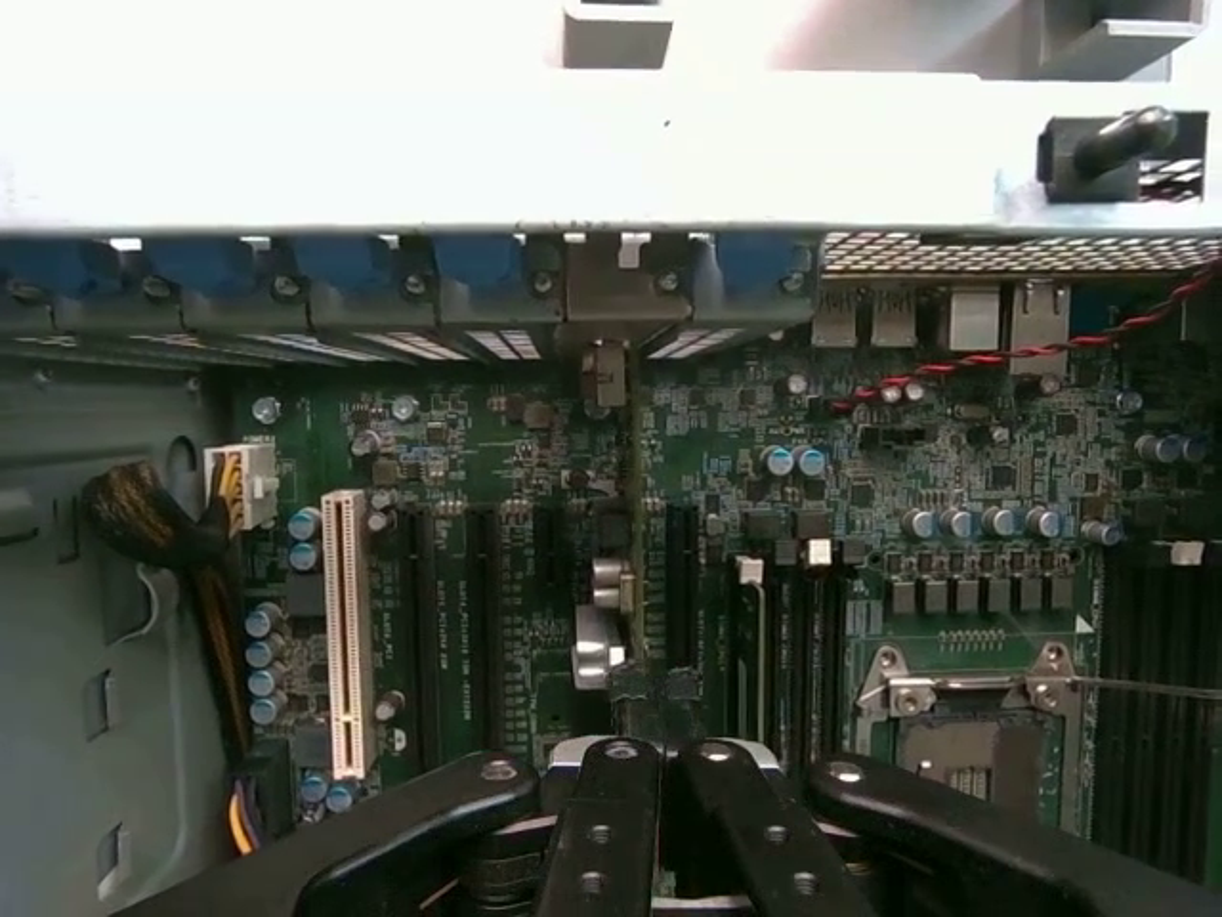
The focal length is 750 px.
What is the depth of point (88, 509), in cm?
16.1
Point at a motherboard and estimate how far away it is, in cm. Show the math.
Location: (812, 549)
Edges: (242, 547), (1113, 562)
Span in the image = √((1113 - 242)² + (562 - 547)²) = 871 px
Real span ≈ 27.9 cm
Depth = focal length × real span / span in the image = 750 × 27.9 / 871 = 24.0 cm
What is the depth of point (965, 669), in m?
0.244
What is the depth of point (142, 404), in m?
0.192
